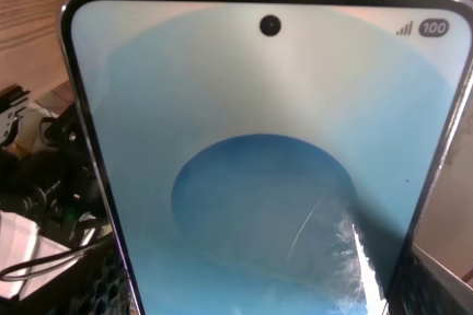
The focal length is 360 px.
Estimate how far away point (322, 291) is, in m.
0.10
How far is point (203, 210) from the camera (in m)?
0.08
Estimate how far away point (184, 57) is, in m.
0.07
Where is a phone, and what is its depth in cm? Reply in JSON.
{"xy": [269, 98], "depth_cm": 6.8}
